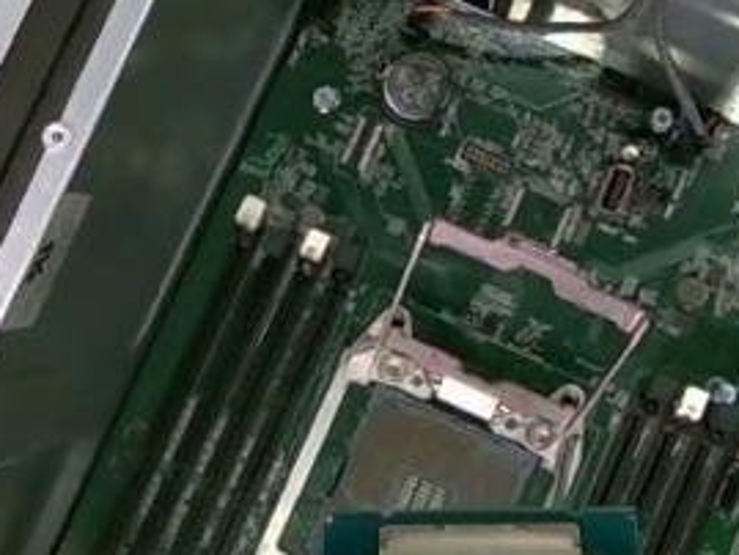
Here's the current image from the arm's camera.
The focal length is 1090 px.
[INFO] closest to lens, the spot at (298, 383) or the spot at (83, 17): the spot at (83, 17)
[INFO] distance camera to the spot at (311, 539): 32.0 centimetres
[INFO] measured depth of the spot at (726, 484): 31.1 centimetres
[INFO] spatial distance the spot at (671, 28) to the spot at (311, 539): 19.0 centimetres
